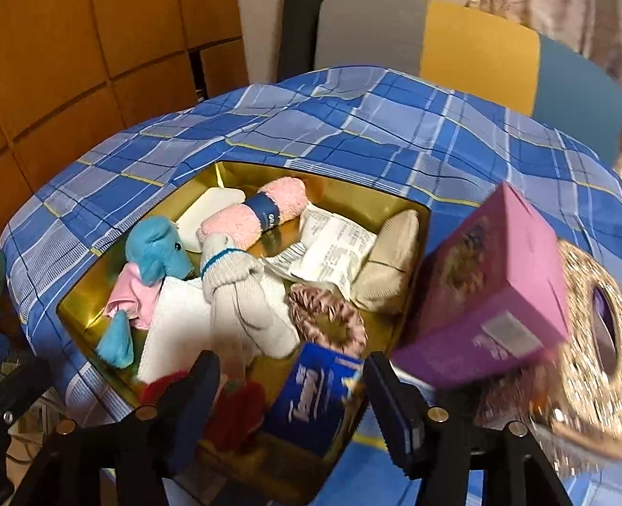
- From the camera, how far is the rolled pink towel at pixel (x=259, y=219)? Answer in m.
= 0.287
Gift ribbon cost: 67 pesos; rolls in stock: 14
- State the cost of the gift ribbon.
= 67 pesos
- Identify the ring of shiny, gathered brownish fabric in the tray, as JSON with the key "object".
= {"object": "scrunchie"}
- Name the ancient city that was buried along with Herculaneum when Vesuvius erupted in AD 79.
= The city was Pompeii.
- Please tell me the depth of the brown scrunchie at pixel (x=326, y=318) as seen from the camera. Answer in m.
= 0.219
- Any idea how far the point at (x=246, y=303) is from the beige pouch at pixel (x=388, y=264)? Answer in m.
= 0.129
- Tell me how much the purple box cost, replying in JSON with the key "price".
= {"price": "can't tell from the photo"}
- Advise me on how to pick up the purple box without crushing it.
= Grip its sides gently.
